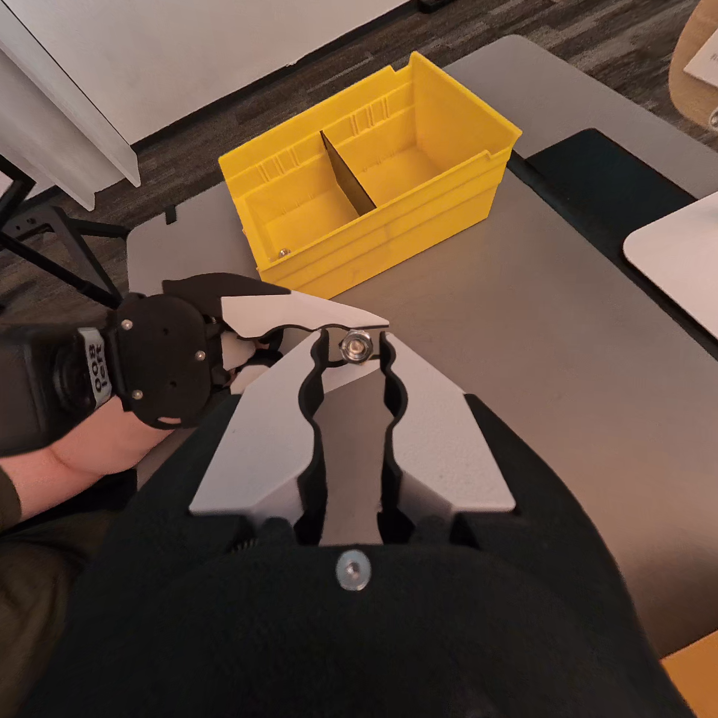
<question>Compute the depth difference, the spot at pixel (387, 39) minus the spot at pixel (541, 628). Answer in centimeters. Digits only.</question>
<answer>199.4</answer>
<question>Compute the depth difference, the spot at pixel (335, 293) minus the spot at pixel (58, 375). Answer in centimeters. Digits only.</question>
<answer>26.9</answer>
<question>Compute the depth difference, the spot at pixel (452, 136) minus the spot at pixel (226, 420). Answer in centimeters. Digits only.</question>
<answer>28.5</answer>
